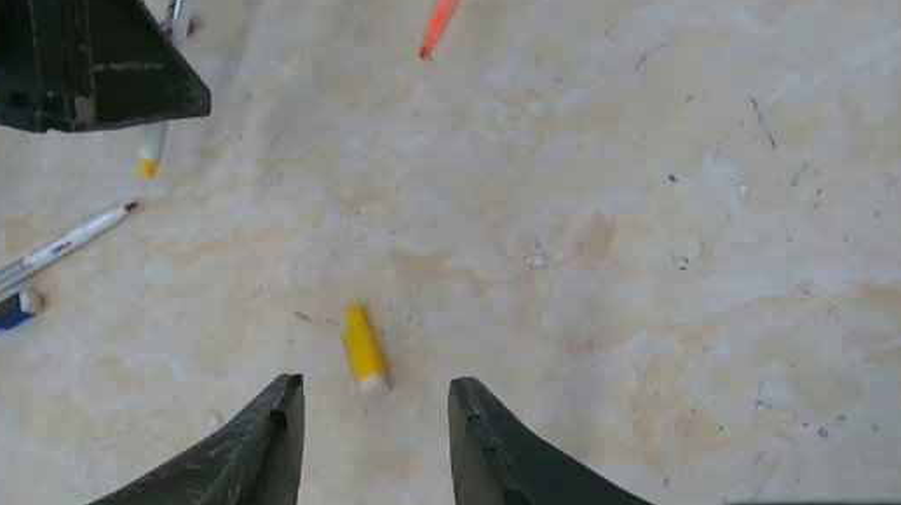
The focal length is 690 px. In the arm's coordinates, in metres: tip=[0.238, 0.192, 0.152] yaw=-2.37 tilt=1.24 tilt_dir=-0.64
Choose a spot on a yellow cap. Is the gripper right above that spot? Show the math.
Yellow cap: at (363, 349)
Spot straight below the gripper: (526, 458)
Gap right in the picture ≈ -0.065 m
Gap up in the picture ≈ 0.048 m
Picture right, in the arm's axes = (cos(yaw), sin(yaw)) = (cos(-2.37), sin(-2.37)) = (-0.717, -0.697)
Picture up, in the arm's axes = (-sin(yaw), cos(yaw)) = (0.697, -0.717)
Move = gap right × picture right + gap up × picture up = -0.065 × (-0.717, -0.697) + 0.048 × (0.697, -0.717) = (0.080, 0.011) m
Goal = tip + move = (0.238, 0.192) + (0.080, 0.011) = (0.318, 0.203) m
Distance to move = √(0.080² + 0.011²) = 0.081 m
Lined up (within 0.02 m)? 0.081 ≥ 0.02, so no
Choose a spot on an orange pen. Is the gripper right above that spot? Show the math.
Orange pen: at (448, 2)
Spot straight below the gripper: (526, 458)
Gap right in the picture ≈ -0.020 m
Gap up in the picture ≈ 0.218 m
Picture right, in the arm's axes = (cos(yaw), sin(yaw)) = (cos(-2.37), sin(-2.37)) = (-0.717, -0.697)
Picture up, in the arm's axes = (-sin(yaw), cos(yaw)) = (0.697, -0.717)
Move = gap right × picture right + gap up × picture up = -0.020 × (-0.717, -0.697) + 0.218 × (0.697, -0.717) = (0.166, -0.142) m
Goal = tip + move = (0.238, 0.192) + (0.166, -0.142) = (0.404, 0.050) m
Distance to move = √(0.166² + (-0.142)²) = 0.218 m
Lined up (within 0.02 m)? 0.218 ≥ 0.02, so no
